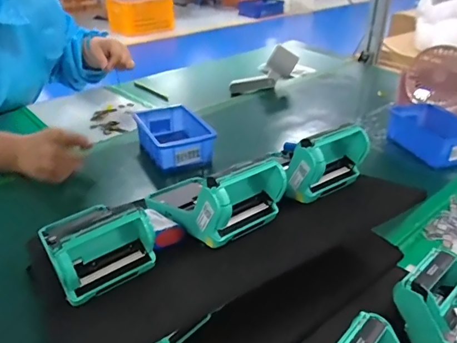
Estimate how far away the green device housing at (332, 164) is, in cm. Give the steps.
Endpoints: (287, 179), (369, 141)
Physical size ≈ 9.1 cm
Size in the image = √((369 - 287)² + (179 - 141)²) = 90 px
Focal length ≈ 420 px
Depth = focal length · physical size / size in the image = 420 · 9.1 / 90 = 42.5 cm
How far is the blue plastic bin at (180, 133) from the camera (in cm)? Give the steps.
Endpoints: (138, 134), (216, 134)
Physical size ≈ 13.0 cm
Size in the image = 216 - 138 = 78 px
Depth = focal length · physical size / size in the image = 420 · 13.0 / 78 = 70.0 cm
